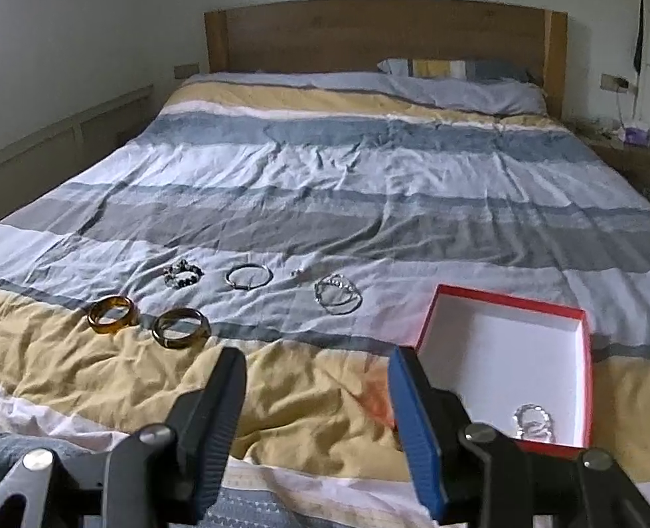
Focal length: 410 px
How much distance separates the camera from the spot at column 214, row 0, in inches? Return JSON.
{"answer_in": 71.2}
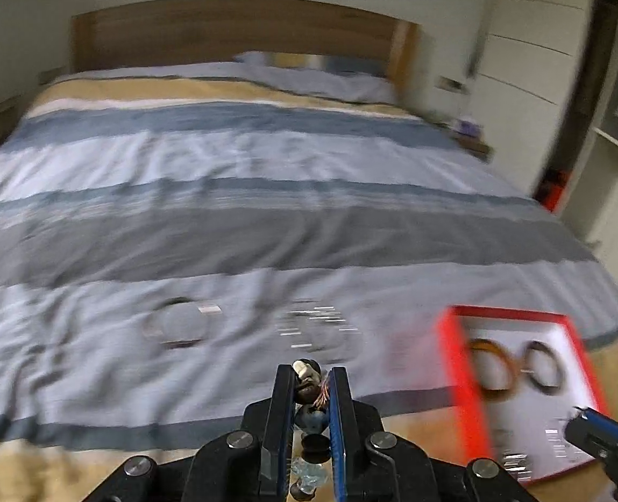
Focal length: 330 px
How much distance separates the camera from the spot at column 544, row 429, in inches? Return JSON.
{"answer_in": 10.3}
